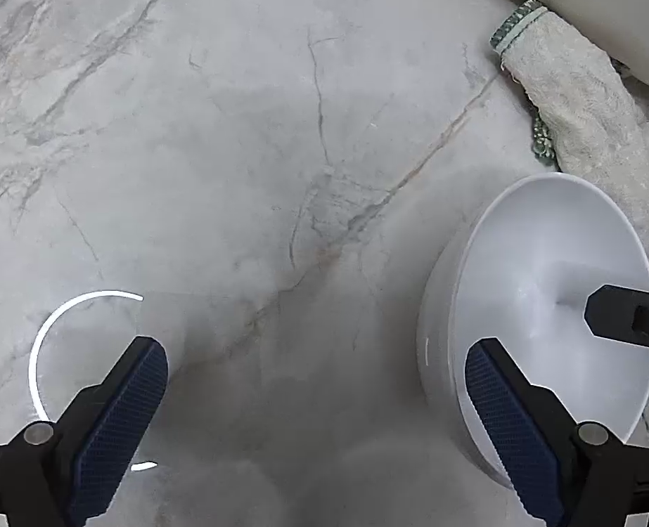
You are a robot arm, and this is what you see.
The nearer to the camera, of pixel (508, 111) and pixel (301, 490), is pixel (301, 490).
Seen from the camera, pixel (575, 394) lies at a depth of 16.2 centimetres.
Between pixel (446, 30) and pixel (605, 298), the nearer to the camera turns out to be pixel (605, 298).
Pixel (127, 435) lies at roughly 8.8 centimetres from the camera.
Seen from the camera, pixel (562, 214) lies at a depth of 14.7 centimetres.
